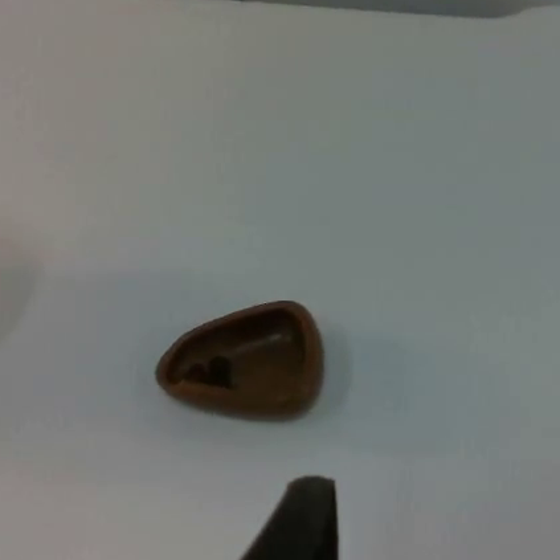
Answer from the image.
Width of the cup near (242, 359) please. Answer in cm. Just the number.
6.4
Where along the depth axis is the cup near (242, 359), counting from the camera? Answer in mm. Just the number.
474
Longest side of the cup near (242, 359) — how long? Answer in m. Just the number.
0.095
